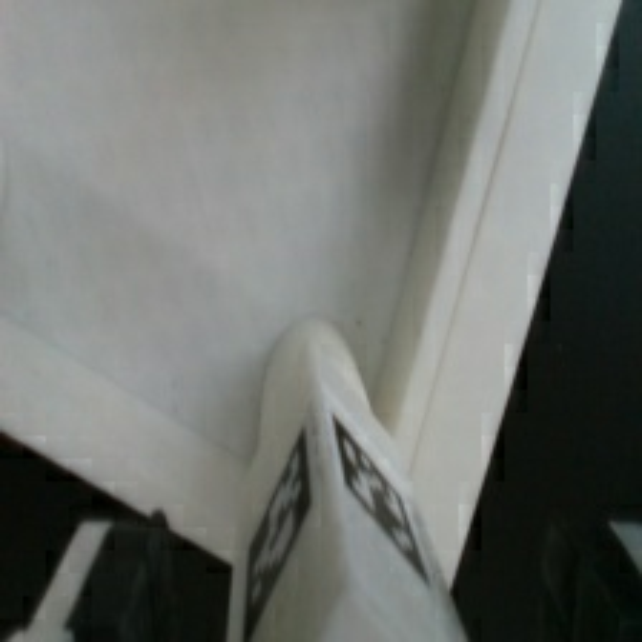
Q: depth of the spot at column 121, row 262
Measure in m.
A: 0.139 m
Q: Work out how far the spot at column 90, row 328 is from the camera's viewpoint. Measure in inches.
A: 5.5 in
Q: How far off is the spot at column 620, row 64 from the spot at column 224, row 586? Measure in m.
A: 0.165 m
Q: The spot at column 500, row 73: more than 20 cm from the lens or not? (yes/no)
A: No
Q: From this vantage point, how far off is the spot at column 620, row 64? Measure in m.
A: 0.148 m
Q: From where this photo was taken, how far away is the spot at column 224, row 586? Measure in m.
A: 0.158 m
